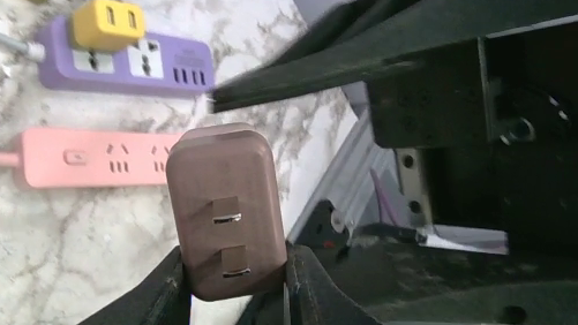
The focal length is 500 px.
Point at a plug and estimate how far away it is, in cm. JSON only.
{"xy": [224, 190], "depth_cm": 12.1}
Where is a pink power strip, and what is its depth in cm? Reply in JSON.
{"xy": [70, 158], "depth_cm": 36.9}
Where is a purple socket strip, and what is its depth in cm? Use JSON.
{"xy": [163, 67], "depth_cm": 44.1}
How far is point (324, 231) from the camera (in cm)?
62.2
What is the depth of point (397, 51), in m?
0.14
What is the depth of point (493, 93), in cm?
17.3
